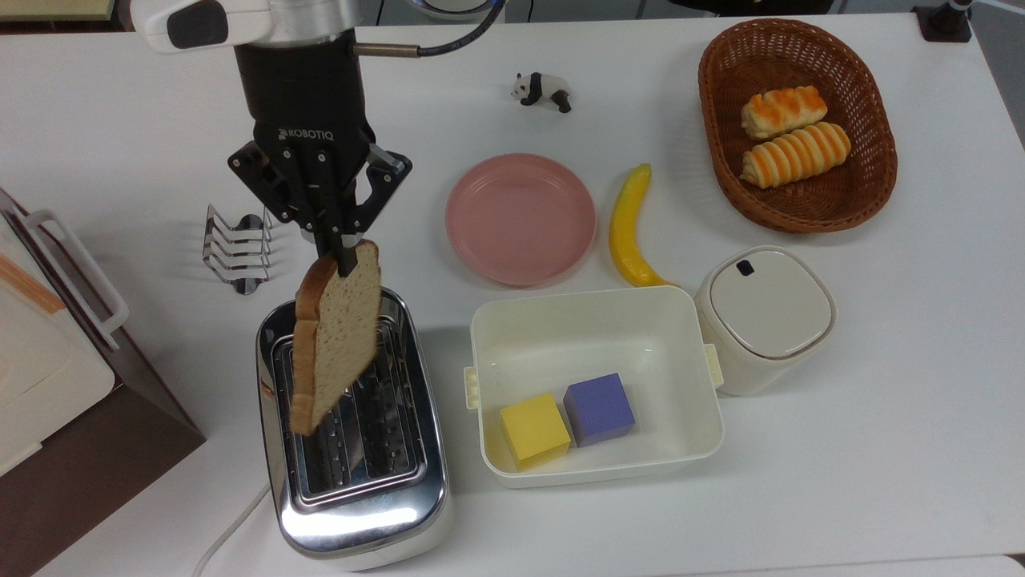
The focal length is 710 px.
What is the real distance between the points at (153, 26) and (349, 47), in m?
0.112
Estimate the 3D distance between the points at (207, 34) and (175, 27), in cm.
1.6
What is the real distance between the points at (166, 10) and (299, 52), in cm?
8.0
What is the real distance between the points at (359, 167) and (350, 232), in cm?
5.5
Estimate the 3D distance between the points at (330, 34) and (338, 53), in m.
0.012
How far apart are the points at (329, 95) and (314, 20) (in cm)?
4.7
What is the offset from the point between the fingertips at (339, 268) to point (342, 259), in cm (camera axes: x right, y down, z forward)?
0.6, -0.7, -1.9
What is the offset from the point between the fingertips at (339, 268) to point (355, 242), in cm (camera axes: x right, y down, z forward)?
1.5, -1.9, -1.7
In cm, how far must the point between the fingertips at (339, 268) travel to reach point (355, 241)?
3.0
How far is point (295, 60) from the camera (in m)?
0.418
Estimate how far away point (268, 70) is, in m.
0.422
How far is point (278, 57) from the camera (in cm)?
42.2
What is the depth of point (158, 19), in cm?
37.6
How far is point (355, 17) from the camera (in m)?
0.428
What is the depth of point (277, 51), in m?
0.438
